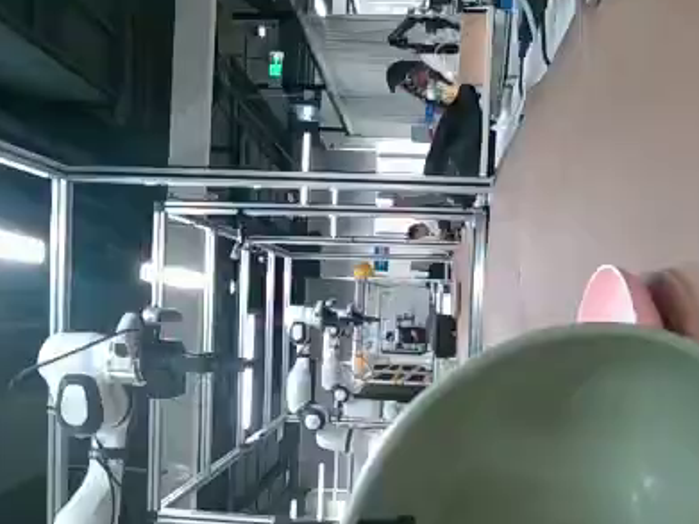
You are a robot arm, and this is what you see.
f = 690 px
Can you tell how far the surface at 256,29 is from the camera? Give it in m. Approx. 5.47 m.
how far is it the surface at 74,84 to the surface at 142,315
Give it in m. Approx. 3.35 m.
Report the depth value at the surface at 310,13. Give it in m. Approx. 5.36 m.
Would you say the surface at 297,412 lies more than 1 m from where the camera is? Yes.
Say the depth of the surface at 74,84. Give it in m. Approx. 4.10 m.
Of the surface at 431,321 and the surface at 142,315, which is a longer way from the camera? The surface at 431,321.
